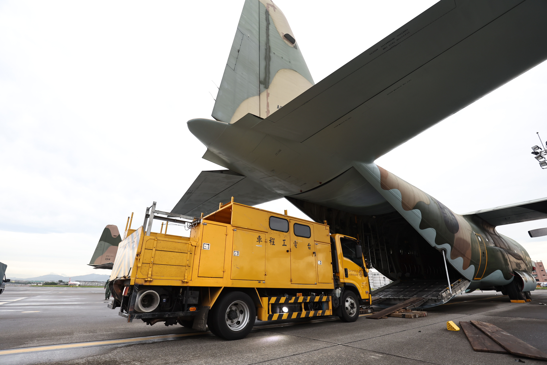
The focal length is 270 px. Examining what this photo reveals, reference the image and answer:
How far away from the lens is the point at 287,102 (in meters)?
7.38

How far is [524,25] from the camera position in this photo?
523cm

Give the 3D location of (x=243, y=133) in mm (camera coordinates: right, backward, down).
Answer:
(-839, -7480, -1381)

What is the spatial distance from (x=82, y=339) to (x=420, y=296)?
11460mm

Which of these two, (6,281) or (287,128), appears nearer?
(287,128)

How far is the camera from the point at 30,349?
4309 millimetres

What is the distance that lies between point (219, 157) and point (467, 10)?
706cm

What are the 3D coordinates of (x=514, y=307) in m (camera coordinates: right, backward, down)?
(10.36, -11.41, 5.37)

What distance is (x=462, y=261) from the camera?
1144cm

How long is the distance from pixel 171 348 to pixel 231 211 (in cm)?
289

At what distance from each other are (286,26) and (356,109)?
18.1ft

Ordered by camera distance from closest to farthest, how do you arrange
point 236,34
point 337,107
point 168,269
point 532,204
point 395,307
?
point 168,269 < point 337,107 < point 236,34 < point 395,307 < point 532,204

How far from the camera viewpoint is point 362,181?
1053cm

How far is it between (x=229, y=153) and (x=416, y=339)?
6.46 meters

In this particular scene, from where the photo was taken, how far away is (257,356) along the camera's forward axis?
13.2ft

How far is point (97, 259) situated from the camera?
22812mm

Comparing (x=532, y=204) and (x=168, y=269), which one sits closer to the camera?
(x=168, y=269)

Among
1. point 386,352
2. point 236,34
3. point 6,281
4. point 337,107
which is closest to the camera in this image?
point 386,352

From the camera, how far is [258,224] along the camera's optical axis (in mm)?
6594

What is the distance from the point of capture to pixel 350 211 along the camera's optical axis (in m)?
14.0

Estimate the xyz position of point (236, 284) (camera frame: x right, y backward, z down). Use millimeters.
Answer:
(-791, -5723, 2190)

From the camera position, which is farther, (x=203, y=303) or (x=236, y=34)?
(x=236, y=34)

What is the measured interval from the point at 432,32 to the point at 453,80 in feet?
4.85
